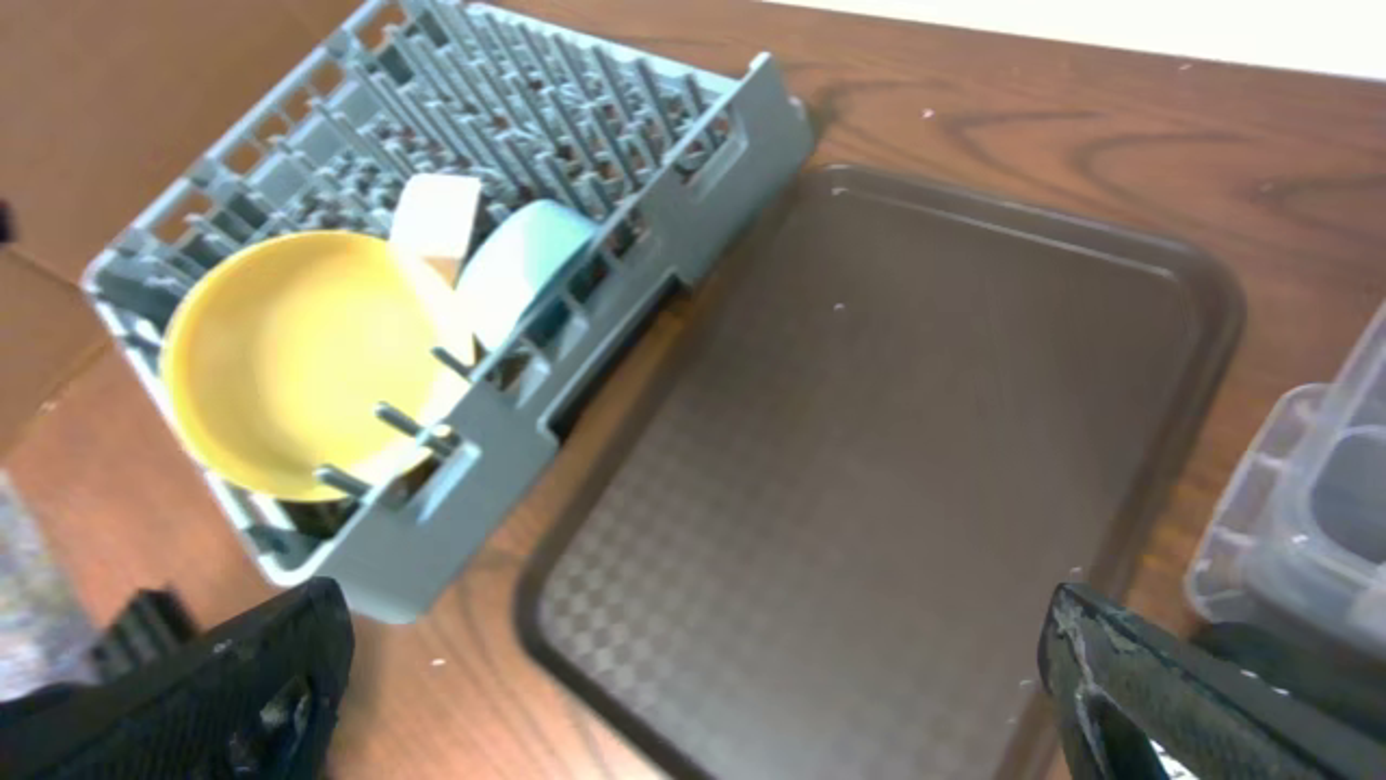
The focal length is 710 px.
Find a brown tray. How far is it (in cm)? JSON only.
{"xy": [897, 458], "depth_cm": 41.7}
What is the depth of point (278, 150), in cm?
71.6
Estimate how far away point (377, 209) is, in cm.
68.4
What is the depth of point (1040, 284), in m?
0.436
